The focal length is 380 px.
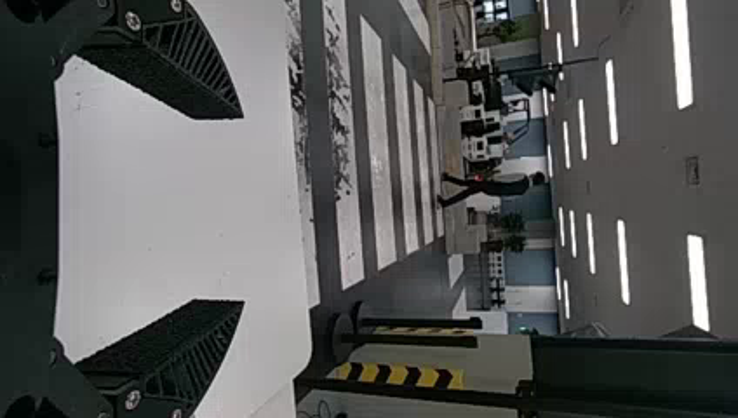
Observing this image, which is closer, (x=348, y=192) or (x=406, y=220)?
(x=348, y=192)

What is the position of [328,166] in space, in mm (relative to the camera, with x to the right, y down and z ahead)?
(-314, -276, 2542)

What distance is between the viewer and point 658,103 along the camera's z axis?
159.07 inches

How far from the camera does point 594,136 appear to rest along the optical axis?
6991 mm

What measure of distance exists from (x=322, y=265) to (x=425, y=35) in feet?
16.535

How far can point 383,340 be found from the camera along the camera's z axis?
237.1cm

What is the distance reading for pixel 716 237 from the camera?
3.076 meters

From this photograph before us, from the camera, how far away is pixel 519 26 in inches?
467.86

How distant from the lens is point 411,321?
8.938 ft

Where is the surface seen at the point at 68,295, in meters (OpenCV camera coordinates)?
(-0.281, 0.081, 0.344)

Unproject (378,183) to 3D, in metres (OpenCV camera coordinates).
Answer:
(0.033, -0.216, 3.465)

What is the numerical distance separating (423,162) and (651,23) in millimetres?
3009

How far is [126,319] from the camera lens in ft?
1.287

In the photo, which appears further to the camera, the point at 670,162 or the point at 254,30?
the point at 670,162

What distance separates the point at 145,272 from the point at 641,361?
159.0cm

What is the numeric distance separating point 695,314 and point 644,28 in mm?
3176

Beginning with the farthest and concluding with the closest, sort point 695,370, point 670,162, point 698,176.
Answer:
point 670,162 > point 698,176 > point 695,370

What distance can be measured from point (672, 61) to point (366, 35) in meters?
3.017

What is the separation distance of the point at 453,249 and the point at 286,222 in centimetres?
629.3

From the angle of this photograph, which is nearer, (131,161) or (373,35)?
(131,161)

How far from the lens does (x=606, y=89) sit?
19.650ft

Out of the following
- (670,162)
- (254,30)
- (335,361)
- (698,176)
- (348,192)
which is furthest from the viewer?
(670,162)

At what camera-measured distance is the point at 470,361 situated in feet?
8.092
